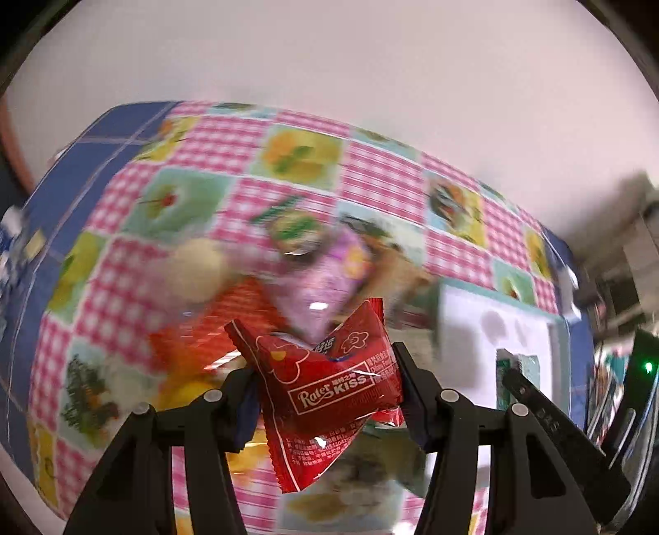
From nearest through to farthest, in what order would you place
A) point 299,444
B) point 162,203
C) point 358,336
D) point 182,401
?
1. point 299,444
2. point 358,336
3. point 182,401
4. point 162,203

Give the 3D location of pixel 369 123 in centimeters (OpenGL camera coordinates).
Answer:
(6.8, 26.5, -35.6)

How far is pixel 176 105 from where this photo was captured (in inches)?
12.87

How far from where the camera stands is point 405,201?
324 millimetres

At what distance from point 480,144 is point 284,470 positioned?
496mm

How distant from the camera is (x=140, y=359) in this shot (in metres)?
0.177

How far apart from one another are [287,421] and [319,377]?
0.020 meters

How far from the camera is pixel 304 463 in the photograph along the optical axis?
7.6 centimetres

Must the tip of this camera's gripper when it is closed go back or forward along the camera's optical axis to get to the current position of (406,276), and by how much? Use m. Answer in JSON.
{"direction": "forward", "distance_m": 0.095}

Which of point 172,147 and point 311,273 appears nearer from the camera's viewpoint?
point 311,273

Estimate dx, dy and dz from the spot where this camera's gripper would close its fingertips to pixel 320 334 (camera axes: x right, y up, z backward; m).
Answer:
(-0.007, -0.010, -0.085)

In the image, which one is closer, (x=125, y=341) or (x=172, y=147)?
(x=125, y=341)

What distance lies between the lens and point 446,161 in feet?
1.264

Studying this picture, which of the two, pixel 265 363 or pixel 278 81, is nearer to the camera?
pixel 265 363

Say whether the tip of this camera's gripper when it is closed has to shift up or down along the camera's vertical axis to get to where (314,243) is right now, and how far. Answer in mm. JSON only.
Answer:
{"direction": "up", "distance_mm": 73}

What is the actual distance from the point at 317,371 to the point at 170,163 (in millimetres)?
344

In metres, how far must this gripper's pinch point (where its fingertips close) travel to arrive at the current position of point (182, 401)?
0.113

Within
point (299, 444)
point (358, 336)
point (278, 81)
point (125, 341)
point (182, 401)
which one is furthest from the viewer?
point (278, 81)

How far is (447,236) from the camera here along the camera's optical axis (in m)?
0.320

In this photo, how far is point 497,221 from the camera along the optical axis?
0.366 meters

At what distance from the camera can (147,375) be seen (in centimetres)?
17.3

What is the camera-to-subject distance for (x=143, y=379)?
0.560 ft

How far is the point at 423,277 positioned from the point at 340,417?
0.626 feet

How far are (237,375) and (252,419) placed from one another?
1.8 cm

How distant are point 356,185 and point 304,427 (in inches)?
11.76

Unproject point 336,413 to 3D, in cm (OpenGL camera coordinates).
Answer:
(0.3, -4.5, -7.9)

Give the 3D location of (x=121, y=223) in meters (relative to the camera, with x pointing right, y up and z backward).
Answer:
(-0.247, 0.071, -0.221)
